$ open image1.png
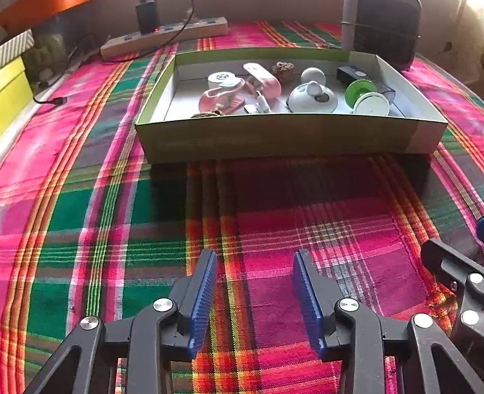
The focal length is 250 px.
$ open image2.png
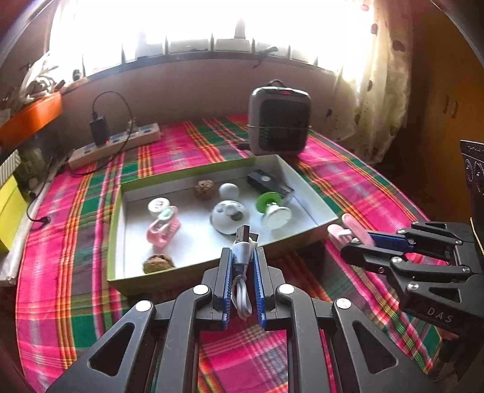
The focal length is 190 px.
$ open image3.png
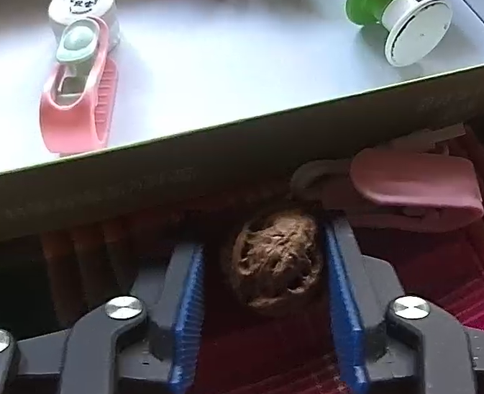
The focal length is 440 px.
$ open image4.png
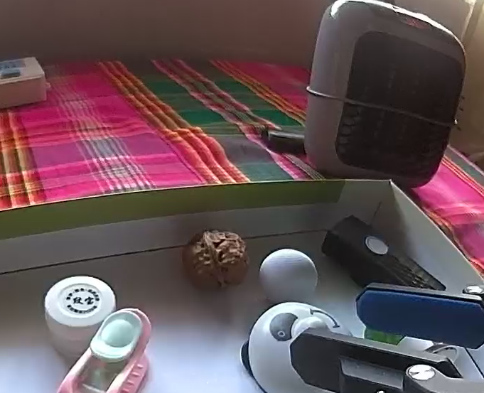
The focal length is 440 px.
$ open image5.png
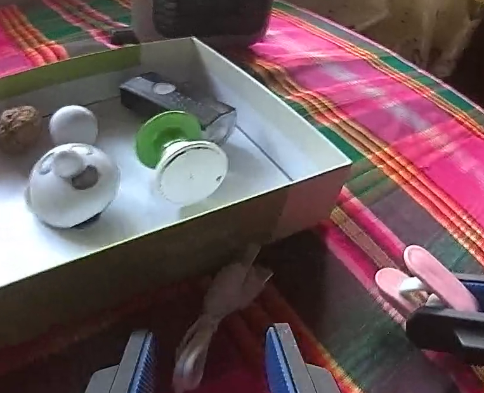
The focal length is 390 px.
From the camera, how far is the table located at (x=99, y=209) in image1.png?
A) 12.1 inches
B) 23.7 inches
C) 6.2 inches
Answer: C)
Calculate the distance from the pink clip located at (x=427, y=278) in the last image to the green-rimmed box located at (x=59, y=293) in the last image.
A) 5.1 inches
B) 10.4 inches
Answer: A)
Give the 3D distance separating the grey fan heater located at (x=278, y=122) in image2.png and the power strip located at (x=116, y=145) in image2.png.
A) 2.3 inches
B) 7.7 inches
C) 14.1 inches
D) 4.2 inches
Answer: C)
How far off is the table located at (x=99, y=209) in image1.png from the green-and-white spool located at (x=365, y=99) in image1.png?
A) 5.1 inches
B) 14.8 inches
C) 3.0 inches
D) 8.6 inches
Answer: D)
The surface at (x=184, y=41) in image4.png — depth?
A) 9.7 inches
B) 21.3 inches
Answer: B)
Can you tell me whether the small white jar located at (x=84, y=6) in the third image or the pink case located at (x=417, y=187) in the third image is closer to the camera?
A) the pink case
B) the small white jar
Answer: A)
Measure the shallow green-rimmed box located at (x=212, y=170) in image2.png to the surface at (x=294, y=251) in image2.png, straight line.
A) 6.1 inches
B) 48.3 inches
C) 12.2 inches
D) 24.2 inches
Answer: A)
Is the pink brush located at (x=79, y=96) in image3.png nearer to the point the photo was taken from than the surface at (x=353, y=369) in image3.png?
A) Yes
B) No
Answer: B)
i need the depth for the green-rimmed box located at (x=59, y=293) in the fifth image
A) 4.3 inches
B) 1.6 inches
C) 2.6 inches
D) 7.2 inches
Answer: A)
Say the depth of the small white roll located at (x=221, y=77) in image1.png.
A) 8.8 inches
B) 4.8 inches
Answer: A)
